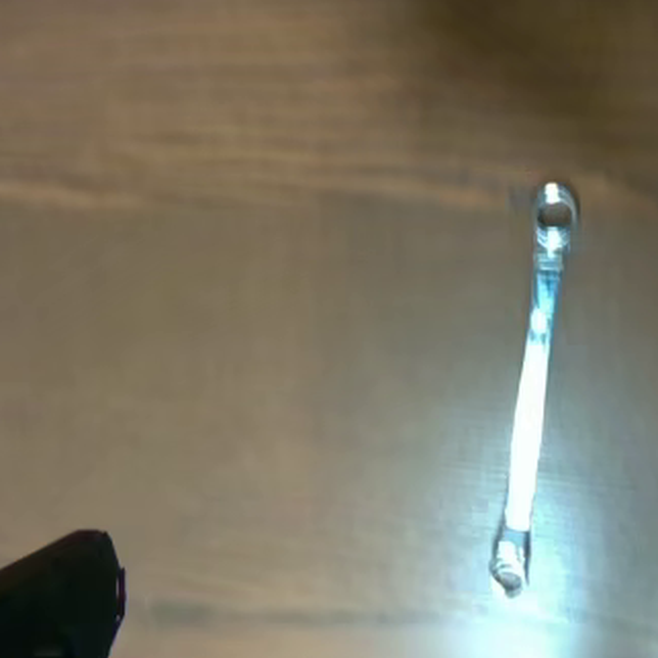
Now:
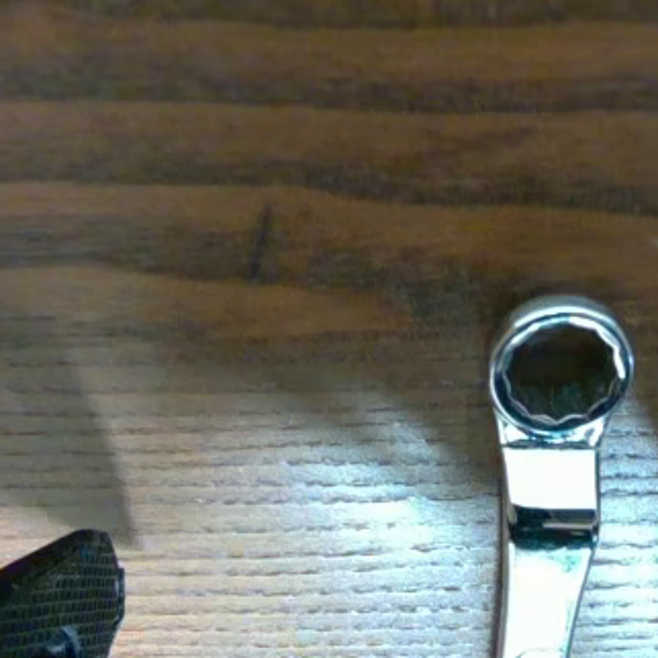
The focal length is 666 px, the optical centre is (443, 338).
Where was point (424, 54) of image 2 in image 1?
[521, 122]
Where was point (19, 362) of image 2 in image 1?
[376, 213]
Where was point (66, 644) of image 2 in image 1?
on the gripper
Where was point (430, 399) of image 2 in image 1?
[512, 236]
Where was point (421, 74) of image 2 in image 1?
[519, 127]
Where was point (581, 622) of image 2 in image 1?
[564, 344]
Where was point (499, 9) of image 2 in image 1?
[544, 110]
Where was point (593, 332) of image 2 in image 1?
[567, 206]
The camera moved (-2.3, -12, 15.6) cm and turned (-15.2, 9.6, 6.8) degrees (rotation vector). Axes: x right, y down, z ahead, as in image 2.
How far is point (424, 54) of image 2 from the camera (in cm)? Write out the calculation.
In image 1: (521, 122)
Lens distortion: small
Corrected for the turn = (521, 122) rotated by (15.2, -9.6, -6.8) degrees = (370, -99)
Parallax in y = -99 − 54 = -153 px
Pixels from centre = -99 − 338 = -437 px
Depth = (focal length × move down − pixels from centre × move ahead) ÷ parallax = (666 × (-12) − (-437) × 15.6) ÷ (-153) = (-7992 − (-6817.2)) ÷ (-153) = -1174.8 ÷ (-153) = 7.7 cm
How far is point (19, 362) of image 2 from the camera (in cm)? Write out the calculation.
In image 1: (376, 213)
Lens distortion: small
Corrected for the turn = (376, 213) rotated by (15.2, -9.6, -6.8) degrees = (220, 25)
Parallax in y = 25 − 362 = -337 px
Pixels from centre = 25 − 338 = -313 px
Depth = (focal length × move down − pixels from centre × move ahead) ÷ parallax = (666 × (-12) − (-313) × 15.6) ÷ (-337) = (-7992 − (-4882.8)) ÷ (-337) = -3109.2 ÷ (-337) = 9.2 cm
